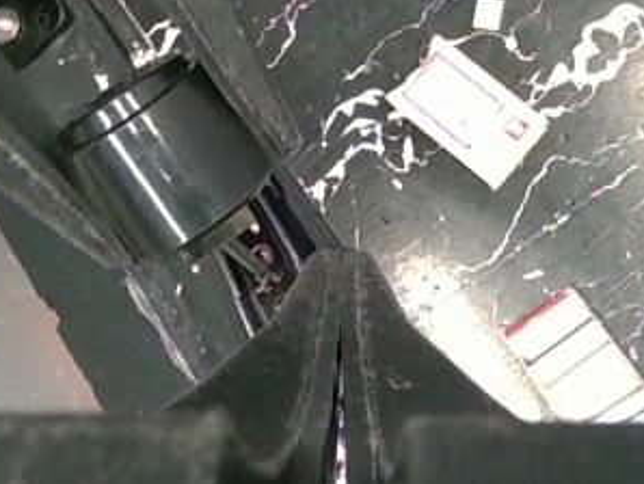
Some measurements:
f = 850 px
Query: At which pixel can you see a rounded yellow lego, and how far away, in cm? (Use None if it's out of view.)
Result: None
Query: How wide is the white slip seen at (x=463, y=113), so I know how far to open the claw? (Use None if it's out of view.)
Result: 3.9 centimetres
